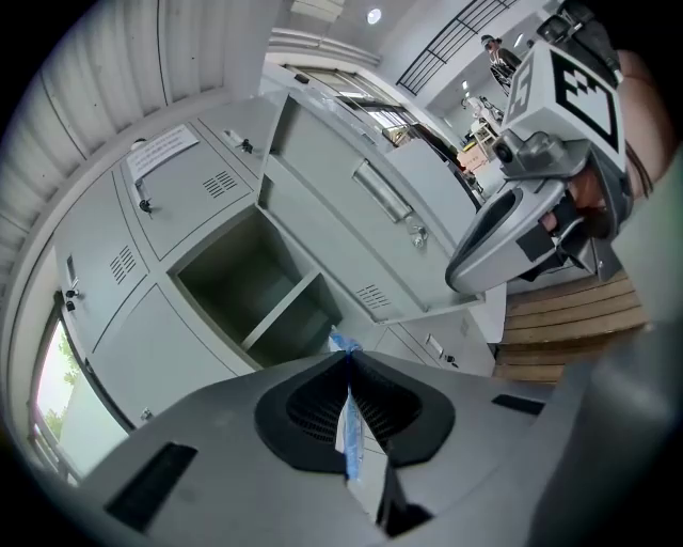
Query: Give me the depth of pixel (x=351, y=283).
Result: It's about 36.0 centimeters away.
Query: Do you think pixel (x=369, y=277) or pixel (x=492, y=315) is closer to the camera?
Result: It looks like pixel (x=369, y=277) is nearer.
Query: Estimate the depth separation of pixel (x=300, y=228) relative to pixel (x=421, y=254).
Result: Looks like 10.6 centimeters.
Query: How far would I have to move to get from pixel (x=333, y=194) to pixel (x=334, y=236) in a straight line?
Result: It comes to 7.1 centimeters.
